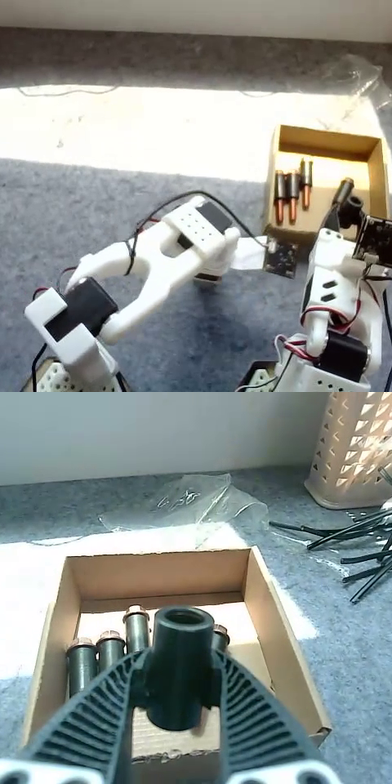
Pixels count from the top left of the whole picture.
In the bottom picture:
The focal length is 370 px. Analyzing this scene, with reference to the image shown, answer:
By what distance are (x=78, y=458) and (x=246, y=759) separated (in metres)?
0.435

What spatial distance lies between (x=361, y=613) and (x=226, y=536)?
5.94 inches

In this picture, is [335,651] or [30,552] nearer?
[335,651]

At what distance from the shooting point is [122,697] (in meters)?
0.100

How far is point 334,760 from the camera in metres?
0.226

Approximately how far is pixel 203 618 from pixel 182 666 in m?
0.016

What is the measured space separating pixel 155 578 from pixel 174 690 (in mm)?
194

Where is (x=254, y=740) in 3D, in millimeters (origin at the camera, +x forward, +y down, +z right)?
(84, 35, 13)

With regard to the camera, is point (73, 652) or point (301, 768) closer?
point (301, 768)

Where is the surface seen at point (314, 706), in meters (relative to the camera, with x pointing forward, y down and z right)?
(0.197, 0.063, 0.063)

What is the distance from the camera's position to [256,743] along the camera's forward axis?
0.083 metres

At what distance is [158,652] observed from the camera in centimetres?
11.1

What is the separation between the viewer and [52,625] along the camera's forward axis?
227 mm

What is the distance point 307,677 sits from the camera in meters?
0.208

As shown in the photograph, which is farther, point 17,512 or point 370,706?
point 17,512

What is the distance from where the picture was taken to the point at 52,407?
0.397 meters

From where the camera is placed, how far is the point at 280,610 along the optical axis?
0.802 ft
